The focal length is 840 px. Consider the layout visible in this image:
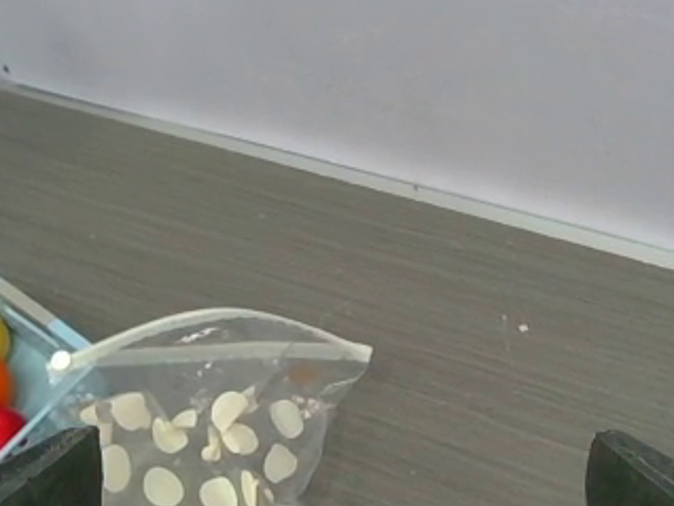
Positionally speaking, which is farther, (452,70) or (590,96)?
(452,70)

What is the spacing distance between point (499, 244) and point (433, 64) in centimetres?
17.1

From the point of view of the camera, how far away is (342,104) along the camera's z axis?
0.821m

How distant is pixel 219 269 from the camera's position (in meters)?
0.799

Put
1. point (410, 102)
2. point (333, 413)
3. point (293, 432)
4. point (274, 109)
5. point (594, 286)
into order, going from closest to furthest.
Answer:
point (293, 432), point (333, 413), point (594, 286), point (410, 102), point (274, 109)

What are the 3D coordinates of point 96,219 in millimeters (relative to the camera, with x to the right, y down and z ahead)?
(-247, -33, 870)

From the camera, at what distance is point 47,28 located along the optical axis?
37.55 inches

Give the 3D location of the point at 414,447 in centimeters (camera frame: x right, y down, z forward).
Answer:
(6.1, 15.4, 64.6)

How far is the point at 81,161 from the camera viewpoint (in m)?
0.934

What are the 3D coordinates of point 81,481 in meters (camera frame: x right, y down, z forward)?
(-0.043, 0.038, 0.136)

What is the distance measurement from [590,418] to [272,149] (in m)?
0.445

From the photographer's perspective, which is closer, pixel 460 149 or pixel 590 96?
pixel 590 96

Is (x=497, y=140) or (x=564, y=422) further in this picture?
(x=497, y=140)

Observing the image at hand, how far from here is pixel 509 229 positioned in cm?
78.2

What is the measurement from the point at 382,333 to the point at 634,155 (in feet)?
0.849

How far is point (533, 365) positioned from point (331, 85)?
32.7 cm

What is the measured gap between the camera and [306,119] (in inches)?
33.85

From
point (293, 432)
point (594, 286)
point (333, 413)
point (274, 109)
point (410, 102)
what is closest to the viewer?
point (293, 432)

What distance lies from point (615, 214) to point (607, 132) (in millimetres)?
94

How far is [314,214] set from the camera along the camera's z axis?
83.0cm

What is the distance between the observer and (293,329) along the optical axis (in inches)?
24.78

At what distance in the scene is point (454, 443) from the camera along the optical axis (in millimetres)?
643

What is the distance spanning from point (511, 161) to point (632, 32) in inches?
6.90
